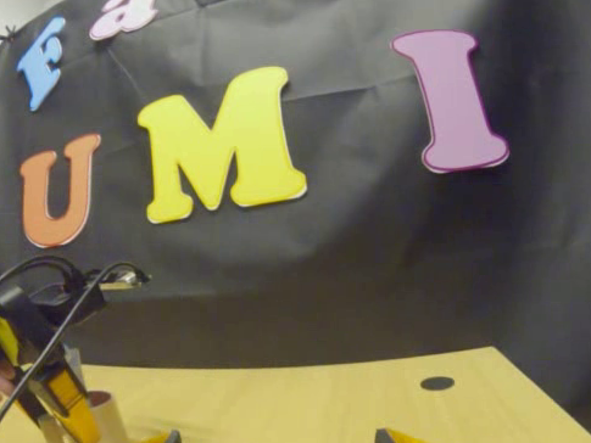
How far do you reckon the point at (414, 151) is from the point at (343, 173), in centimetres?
12.9 centimetres
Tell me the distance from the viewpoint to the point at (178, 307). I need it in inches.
28.4 inches
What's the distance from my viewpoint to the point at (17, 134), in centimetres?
98.9 centimetres
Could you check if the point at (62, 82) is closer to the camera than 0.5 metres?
no
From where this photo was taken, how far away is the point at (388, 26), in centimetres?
66.9 centimetres
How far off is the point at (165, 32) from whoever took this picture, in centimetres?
84.6 centimetres
